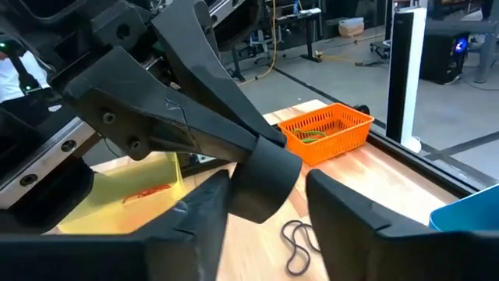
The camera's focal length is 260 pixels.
fingertips to the blue basket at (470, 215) = 233 mm to the right, 120 mm down, 133 mm forward.
